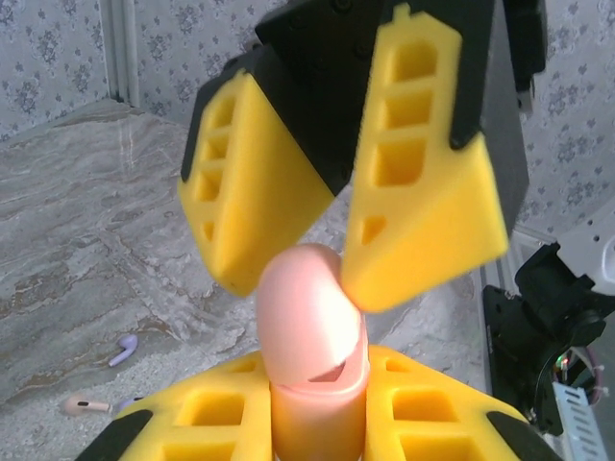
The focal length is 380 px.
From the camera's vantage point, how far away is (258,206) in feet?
0.373

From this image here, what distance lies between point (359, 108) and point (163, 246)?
0.389m

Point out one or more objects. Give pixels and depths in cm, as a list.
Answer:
- purple earbud [130,348]: 35.1 cm
- pale pink earbud [85,405]: 30.8 cm
- case [312,336]: 6.8 cm

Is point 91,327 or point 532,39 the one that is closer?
point 532,39

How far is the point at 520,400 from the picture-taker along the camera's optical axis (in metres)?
0.407

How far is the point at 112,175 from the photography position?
0.543 meters

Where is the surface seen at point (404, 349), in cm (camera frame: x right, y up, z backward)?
(10.5, -13.5, -43.0)

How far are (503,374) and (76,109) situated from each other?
31.40 inches

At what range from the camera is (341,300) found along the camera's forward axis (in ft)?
0.238

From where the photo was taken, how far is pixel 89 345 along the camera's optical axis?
350 mm

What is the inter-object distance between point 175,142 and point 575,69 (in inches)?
25.21

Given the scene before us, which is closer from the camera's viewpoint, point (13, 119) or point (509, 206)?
point (509, 206)

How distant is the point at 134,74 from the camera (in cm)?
75.0

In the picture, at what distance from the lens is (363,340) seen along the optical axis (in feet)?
0.248

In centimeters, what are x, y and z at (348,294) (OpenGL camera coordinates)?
(0.7, -1.3, -7.5)

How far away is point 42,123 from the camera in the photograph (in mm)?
615

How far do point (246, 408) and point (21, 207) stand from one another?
0.525m

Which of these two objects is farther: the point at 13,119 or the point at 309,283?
the point at 13,119
